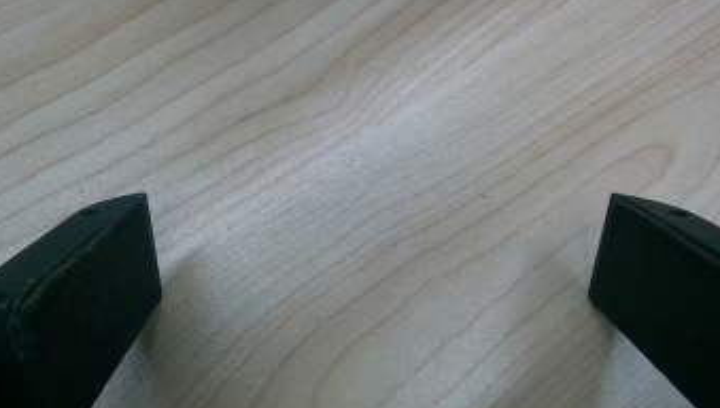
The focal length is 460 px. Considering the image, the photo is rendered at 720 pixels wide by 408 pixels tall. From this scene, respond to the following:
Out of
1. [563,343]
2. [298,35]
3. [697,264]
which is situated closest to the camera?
[697,264]

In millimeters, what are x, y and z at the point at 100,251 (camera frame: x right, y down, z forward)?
(-36, 7, 62)

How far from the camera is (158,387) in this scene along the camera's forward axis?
0.076 meters

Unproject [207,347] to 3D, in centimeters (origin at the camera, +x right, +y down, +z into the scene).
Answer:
(-2.7, 2.5, 8.0)

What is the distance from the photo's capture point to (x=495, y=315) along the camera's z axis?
0.280ft

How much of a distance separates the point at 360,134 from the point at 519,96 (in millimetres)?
38

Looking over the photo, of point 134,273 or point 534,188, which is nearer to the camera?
point 134,273

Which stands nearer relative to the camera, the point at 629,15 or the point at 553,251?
the point at 553,251

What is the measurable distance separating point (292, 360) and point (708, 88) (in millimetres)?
113

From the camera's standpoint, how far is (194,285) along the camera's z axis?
3.32 inches

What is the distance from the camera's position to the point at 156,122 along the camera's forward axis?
99mm

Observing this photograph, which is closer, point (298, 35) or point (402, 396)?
point (402, 396)

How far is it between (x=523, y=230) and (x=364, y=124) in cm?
4.0

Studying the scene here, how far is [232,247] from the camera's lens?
0.289 feet

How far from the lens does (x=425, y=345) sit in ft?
0.270

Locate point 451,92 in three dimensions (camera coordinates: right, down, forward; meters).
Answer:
(0.021, -0.026, 0.107)

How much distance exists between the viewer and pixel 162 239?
88mm

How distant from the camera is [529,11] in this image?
120 millimetres

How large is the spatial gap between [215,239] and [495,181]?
0.058 m

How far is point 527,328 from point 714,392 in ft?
0.091

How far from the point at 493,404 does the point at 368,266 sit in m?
0.032

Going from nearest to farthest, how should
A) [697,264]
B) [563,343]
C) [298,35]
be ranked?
[697,264]
[563,343]
[298,35]

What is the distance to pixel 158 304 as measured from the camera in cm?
8.2
